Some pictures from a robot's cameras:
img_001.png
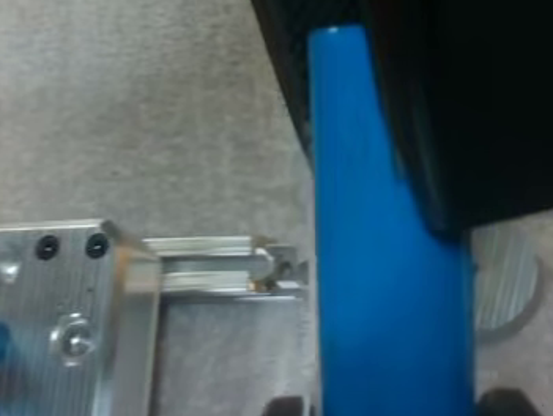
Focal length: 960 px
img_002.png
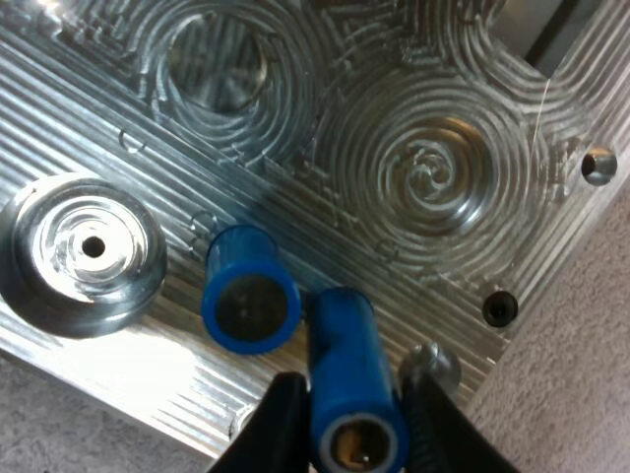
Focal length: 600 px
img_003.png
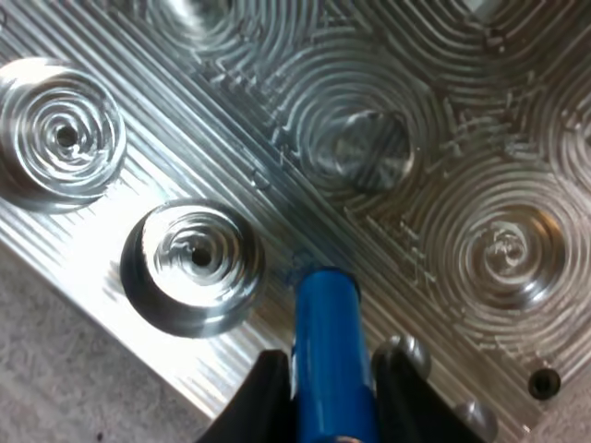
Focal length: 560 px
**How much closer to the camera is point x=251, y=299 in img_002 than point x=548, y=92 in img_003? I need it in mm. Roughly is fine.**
45

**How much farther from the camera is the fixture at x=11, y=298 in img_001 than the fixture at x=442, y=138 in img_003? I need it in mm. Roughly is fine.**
230

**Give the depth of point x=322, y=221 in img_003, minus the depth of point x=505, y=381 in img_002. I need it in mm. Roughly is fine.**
-77

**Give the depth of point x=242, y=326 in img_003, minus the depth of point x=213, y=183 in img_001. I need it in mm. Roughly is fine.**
-274

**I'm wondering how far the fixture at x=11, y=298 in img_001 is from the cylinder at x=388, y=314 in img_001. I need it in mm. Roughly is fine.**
322

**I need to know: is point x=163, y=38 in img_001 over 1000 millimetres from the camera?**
no

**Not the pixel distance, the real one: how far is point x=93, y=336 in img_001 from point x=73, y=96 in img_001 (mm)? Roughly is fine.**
148

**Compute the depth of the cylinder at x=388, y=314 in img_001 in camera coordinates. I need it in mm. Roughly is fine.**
84

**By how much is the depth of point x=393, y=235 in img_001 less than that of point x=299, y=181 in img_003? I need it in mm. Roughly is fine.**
62

